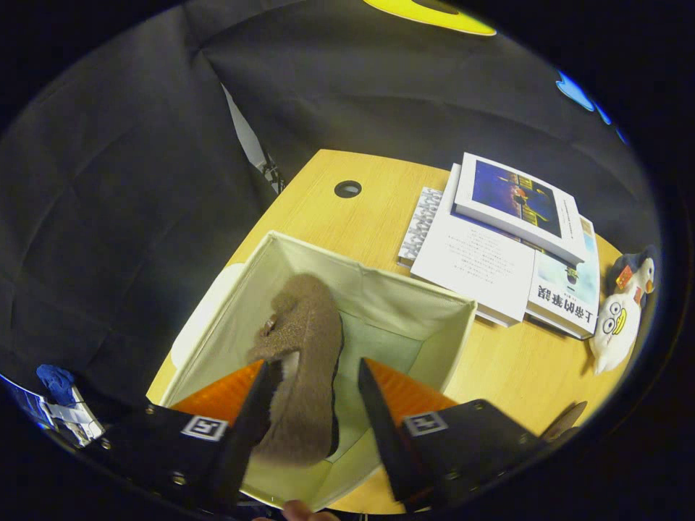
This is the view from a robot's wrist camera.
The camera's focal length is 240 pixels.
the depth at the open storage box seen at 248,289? That's 204 mm.
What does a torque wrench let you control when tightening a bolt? How much torque is applied
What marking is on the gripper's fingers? Each finger has a square black-and-white fiducial-style tag on it.
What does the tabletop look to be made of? Light wood or wood laminate
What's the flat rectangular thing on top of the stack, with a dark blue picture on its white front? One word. Book
